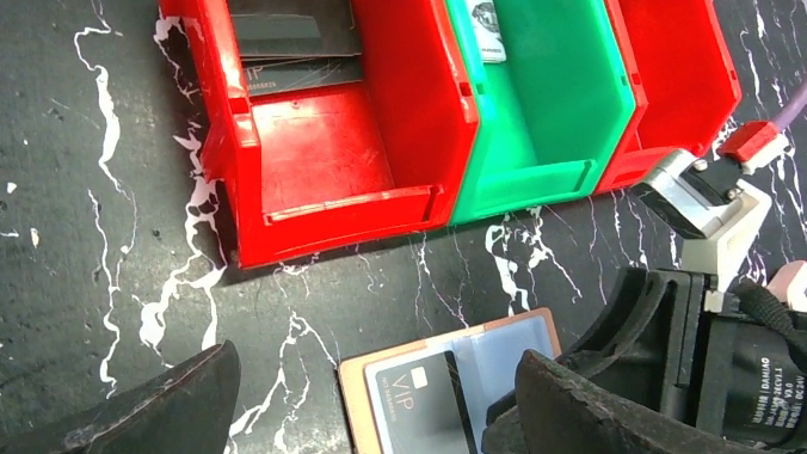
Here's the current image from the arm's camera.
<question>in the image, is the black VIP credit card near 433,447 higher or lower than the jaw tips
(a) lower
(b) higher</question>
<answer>(a)</answer>
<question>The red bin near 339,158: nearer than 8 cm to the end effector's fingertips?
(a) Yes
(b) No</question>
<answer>(b)</answer>
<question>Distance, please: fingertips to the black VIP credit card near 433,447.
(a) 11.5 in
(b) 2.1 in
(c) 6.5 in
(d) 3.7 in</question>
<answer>(c)</answer>
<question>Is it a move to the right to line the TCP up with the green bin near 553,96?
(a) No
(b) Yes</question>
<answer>(b)</answer>
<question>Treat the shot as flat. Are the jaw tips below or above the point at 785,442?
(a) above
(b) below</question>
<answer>(a)</answer>
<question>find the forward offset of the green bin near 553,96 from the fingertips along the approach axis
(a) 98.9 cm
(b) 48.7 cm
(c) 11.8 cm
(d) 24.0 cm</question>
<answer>(d)</answer>
